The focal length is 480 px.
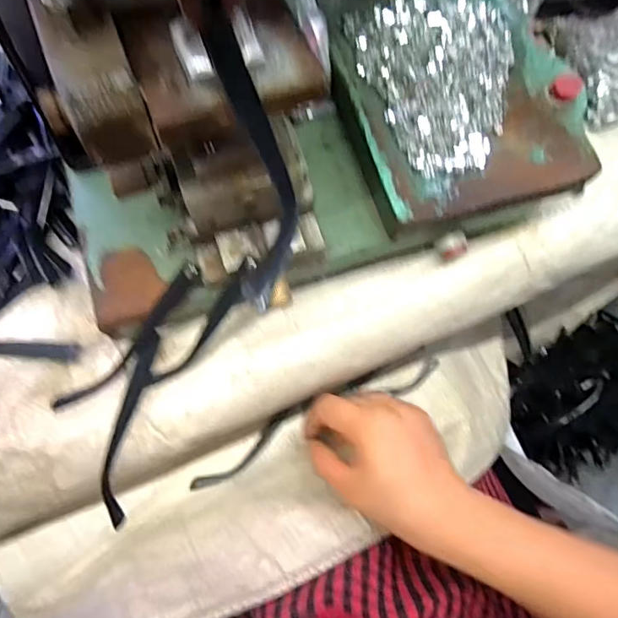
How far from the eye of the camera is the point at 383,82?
350mm

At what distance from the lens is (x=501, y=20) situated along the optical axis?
367 millimetres

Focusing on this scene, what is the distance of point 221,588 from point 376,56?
1.323 feet

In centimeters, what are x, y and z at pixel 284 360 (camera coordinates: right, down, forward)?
(-1.8, 3.8, 36.1)

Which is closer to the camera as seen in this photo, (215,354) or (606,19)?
(215,354)

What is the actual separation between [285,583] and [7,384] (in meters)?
0.238

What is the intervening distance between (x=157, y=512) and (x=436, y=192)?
14.00 inches

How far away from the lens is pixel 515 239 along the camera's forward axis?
39.9cm

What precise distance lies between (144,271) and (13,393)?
0.126m

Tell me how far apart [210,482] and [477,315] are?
11.03 inches

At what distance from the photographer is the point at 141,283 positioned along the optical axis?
0.328m

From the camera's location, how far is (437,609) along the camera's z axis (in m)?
0.324

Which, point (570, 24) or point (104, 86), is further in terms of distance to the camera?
point (570, 24)

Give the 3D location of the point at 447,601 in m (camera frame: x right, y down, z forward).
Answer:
(0.091, 0.192, 0.332)

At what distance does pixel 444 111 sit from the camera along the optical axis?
0.349 meters

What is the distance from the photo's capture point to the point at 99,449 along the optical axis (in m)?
0.333

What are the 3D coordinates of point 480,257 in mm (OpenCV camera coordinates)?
(141, -43, 394)

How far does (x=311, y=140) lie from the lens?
1.195 feet

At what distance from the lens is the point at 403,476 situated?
13.33 inches

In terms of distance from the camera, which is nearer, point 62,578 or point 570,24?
point 62,578

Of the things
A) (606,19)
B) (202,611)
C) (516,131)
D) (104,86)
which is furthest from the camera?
(606,19)

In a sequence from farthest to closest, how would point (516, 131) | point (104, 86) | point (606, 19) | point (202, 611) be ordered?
point (606, 19) → point (516, 131) → point (202, 611) → point (104, 86)

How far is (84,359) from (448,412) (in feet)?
1.065
